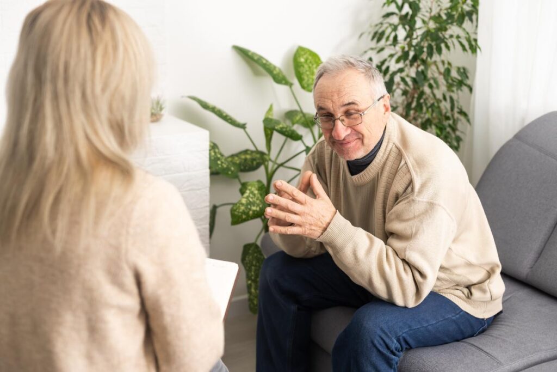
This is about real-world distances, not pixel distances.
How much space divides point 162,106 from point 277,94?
0.55 meters

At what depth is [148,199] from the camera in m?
0.92

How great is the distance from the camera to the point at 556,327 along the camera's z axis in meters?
1.76

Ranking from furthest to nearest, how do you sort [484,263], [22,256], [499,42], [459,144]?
1. [459,144]
2. [499,42]
3. [484,263]
4. [22,256]

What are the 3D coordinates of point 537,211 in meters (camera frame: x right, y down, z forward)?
(0.84, 0.08, 2.02)

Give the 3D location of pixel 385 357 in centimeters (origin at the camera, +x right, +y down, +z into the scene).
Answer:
(27, 43, 158)

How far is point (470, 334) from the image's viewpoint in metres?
1.72

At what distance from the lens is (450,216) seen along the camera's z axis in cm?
165

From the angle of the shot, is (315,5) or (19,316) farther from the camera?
(315,5)

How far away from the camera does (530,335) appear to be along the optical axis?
171 cm

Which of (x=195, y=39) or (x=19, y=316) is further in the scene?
(x=195, y=39)

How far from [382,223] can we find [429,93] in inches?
56.4

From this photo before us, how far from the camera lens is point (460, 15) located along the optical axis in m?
2.58

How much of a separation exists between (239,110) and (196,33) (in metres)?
0.37

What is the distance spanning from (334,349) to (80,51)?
1120mm

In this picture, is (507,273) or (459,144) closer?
(507,273)

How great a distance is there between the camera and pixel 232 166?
2.46 metres

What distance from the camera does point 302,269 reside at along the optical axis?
194 cm

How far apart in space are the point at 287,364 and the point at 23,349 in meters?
1.07

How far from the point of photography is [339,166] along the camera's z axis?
6.36ft

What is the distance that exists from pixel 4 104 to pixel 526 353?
1.81m

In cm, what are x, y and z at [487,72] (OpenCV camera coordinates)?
(86, -47, 259)

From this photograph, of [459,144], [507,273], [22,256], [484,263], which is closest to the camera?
[22,256]
